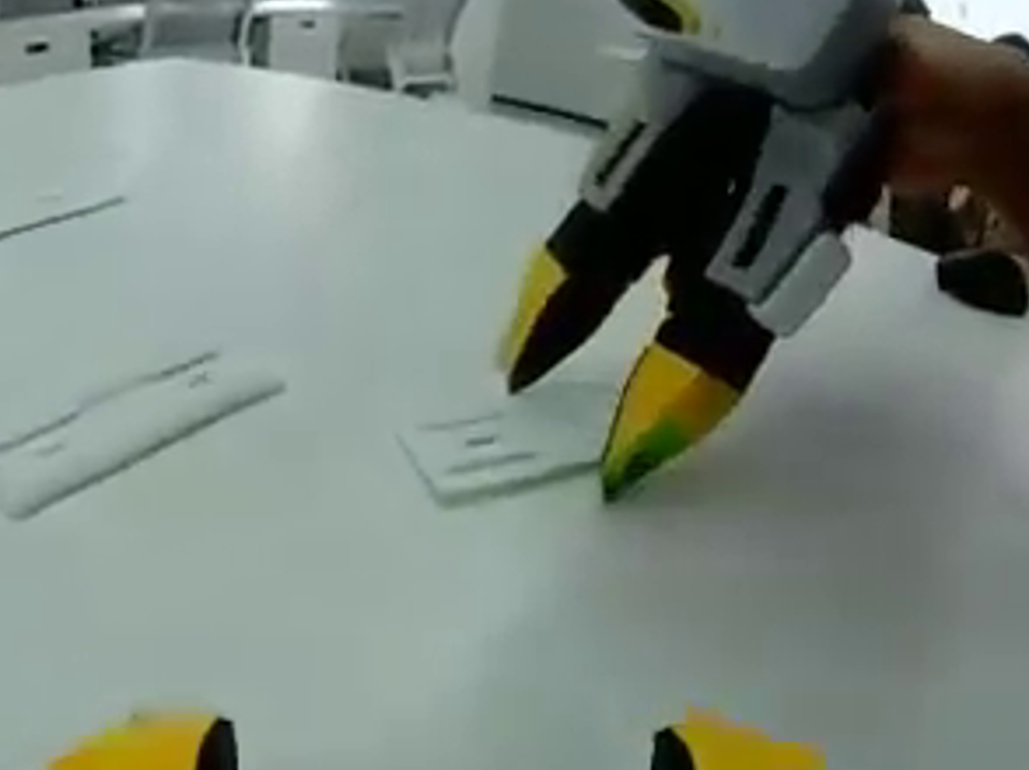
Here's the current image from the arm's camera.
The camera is 14 cm above the work surface.
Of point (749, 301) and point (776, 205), point (749, 301) is lower.
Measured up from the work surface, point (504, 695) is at 0 cm.
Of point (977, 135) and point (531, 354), point (531, 354) is lower.
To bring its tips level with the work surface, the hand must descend 3 cm.
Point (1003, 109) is 14 cm above the work surface.
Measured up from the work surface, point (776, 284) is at 7 cm.
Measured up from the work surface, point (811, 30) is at 14 cm.
